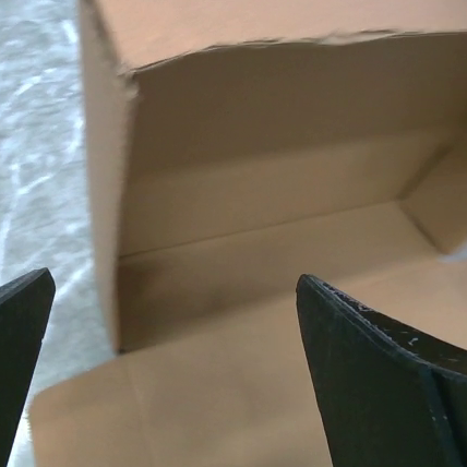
<question>side-to-side offset of the box at (345,177) from fingertips</question>
<answer>0.105 metres to the right</answer>
<question>How much reach is still needed along the approach axis to get level with the box at (345,177)?</question>
<answer>0.122 metres</answer>
